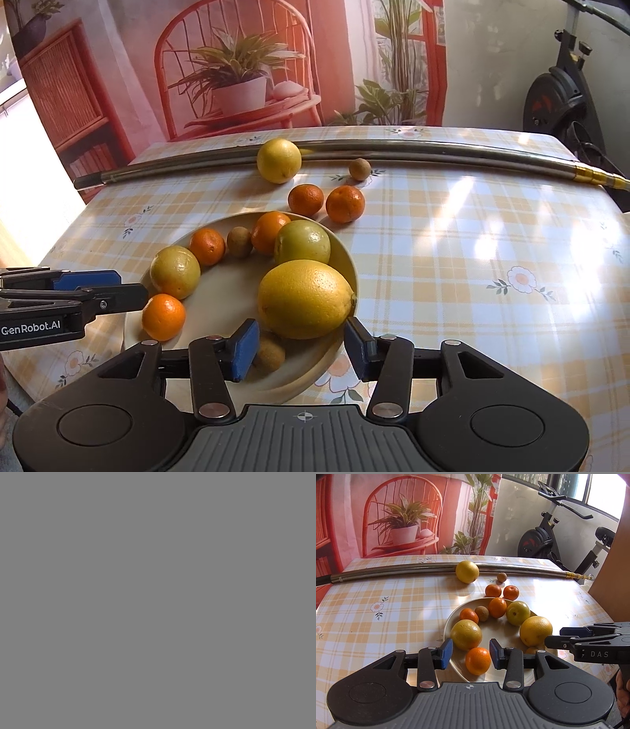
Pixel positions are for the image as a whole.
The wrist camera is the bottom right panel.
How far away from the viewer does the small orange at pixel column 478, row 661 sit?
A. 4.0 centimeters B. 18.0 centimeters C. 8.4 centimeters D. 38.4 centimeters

B.

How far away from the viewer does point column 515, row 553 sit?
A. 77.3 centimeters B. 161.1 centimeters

B.

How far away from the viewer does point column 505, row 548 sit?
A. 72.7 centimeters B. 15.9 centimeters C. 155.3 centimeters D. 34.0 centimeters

C.

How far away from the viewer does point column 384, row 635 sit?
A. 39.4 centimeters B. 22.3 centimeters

B.

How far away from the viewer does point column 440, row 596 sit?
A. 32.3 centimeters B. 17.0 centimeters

A.

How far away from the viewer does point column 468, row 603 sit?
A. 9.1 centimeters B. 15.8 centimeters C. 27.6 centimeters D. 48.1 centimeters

C.

